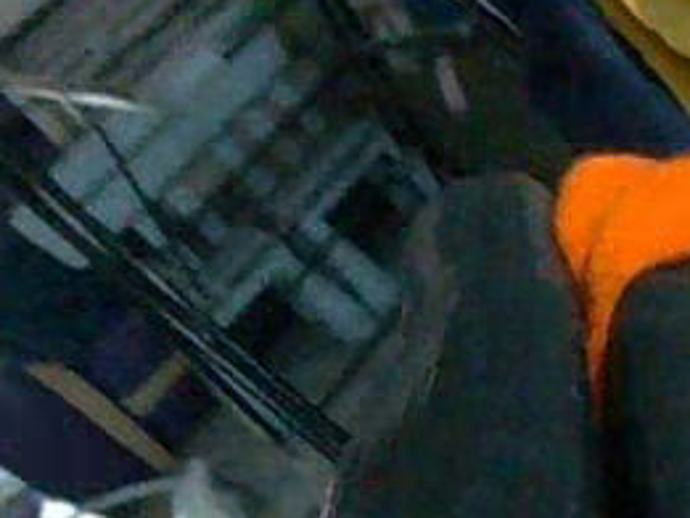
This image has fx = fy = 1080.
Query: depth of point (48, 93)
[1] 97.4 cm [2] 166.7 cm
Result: [1] 97.4 cm
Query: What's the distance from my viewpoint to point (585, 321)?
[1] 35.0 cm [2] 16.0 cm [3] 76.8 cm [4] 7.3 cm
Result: [4] 7.3 cm
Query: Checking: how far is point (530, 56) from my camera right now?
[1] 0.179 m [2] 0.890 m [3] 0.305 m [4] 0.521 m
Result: [2] 0.890 m
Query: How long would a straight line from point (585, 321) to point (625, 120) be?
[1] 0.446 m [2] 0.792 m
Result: [2] 0.792 m
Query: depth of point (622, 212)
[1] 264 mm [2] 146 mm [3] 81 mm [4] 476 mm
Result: [3] 81 mm
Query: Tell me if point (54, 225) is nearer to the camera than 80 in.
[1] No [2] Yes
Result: [2] Yes
